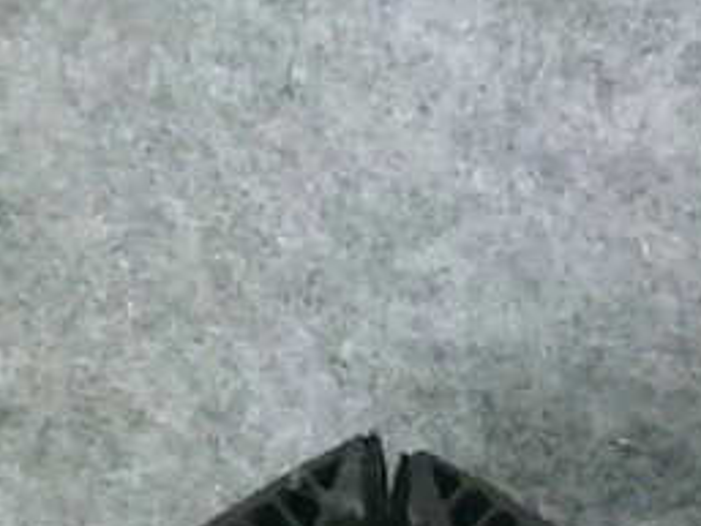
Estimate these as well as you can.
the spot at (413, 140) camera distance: 16.5 cm.
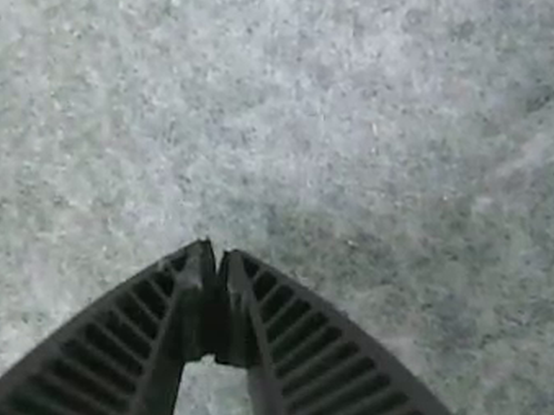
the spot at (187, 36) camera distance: 15.9 cm.
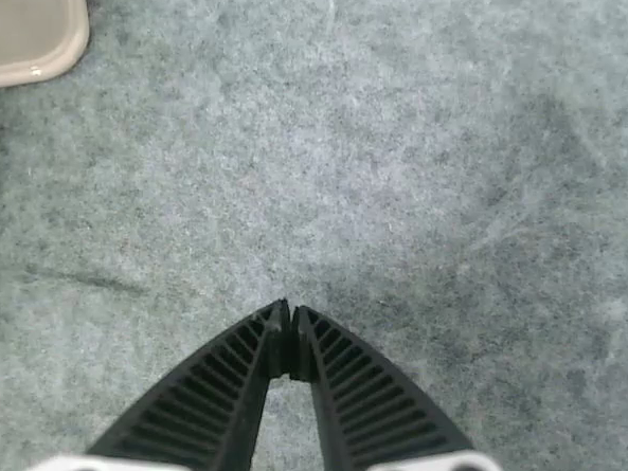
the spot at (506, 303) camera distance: 15.3 cm.
